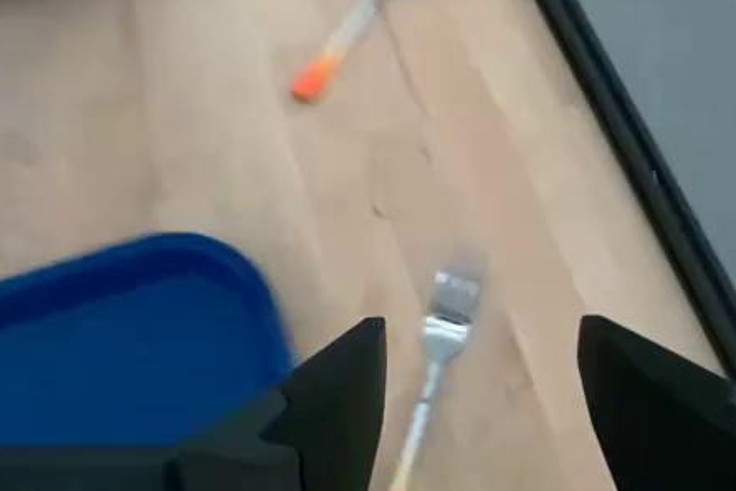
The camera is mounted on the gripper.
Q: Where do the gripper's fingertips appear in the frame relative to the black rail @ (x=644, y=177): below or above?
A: below
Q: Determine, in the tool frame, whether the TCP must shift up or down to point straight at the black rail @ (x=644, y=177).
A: down
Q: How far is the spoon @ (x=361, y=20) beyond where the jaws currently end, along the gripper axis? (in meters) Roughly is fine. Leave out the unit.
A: 0.32
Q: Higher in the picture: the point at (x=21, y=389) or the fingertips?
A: the fingertips
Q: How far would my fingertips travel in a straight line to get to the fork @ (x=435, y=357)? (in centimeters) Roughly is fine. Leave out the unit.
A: 20
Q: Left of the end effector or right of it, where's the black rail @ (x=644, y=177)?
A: right
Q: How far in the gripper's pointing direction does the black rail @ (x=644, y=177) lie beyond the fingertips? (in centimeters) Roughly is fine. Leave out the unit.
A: 24
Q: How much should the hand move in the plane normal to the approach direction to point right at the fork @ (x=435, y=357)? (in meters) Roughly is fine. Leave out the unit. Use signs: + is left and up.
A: [0.01, -0.11]
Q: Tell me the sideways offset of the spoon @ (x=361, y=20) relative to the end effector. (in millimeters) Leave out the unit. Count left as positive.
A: 61
